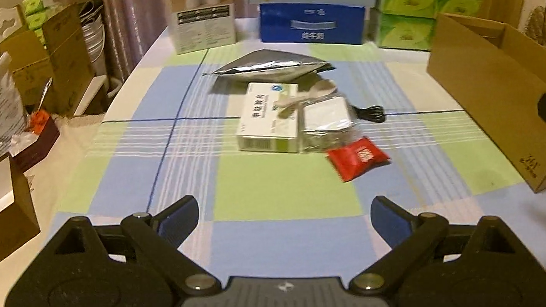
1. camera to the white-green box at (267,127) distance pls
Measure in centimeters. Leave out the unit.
34.5
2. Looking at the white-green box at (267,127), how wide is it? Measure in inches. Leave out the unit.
2.8
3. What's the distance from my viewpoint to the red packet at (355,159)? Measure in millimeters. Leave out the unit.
315
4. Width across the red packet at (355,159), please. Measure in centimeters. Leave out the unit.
3.6
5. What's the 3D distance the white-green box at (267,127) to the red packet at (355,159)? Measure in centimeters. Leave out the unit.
11.0
